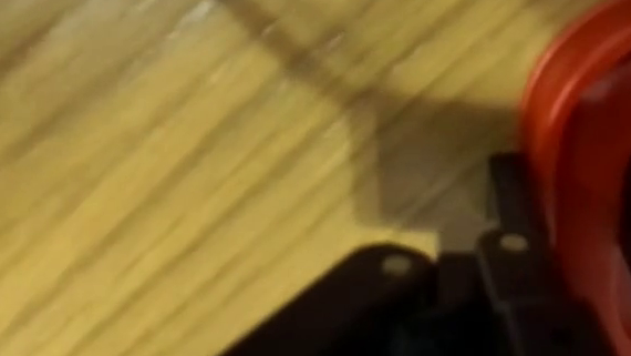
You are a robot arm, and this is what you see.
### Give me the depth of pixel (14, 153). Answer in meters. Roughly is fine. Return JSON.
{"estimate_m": 0.17}

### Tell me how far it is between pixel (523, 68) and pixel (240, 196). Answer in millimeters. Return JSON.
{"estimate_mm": 63}

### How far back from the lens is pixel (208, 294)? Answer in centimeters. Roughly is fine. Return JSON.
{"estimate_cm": 18}

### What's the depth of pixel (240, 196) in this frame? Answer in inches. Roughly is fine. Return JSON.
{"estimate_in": 7}

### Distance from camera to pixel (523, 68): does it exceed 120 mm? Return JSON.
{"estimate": true}

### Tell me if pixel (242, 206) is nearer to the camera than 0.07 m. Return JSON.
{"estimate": false}

